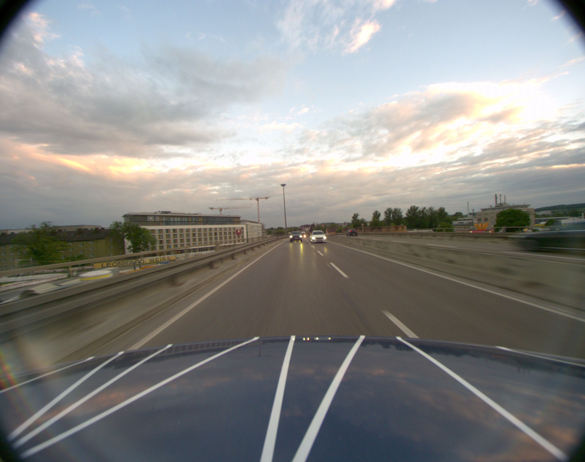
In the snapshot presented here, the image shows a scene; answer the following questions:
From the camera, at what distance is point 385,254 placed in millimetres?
11935

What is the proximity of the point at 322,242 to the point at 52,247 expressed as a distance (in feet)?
302

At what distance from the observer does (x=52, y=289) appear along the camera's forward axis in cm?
3427

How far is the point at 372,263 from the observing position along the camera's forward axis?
9511mm

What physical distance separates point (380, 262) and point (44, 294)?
53.5 metres

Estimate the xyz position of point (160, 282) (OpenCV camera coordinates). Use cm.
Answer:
(-309, 115, 477)

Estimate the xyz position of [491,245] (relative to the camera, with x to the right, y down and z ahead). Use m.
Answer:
(13.81, 0.84, 14.32)

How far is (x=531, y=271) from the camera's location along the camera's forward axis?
4.91m

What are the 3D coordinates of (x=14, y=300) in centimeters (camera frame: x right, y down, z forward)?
(-4441, 1071, 3264)

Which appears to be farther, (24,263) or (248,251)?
(24,263)

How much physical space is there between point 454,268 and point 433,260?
3.74ft

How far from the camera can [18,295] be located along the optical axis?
38.3 m

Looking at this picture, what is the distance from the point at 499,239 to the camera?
15.3 metres

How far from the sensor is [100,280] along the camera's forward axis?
70.2 feet

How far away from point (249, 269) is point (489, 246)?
15329mm

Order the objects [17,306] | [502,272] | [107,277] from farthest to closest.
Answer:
[17,306] → [107,277] → [502,272]

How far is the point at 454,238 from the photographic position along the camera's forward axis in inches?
775

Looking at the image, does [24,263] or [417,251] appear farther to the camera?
[24,263]

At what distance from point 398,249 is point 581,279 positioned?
7.30 metres

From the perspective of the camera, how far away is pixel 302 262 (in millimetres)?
10707

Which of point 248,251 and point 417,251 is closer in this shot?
point 417,251

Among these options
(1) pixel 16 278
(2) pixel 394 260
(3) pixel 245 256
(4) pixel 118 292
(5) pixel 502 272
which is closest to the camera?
(4) pixel 118 292

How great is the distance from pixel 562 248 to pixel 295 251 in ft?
44.9
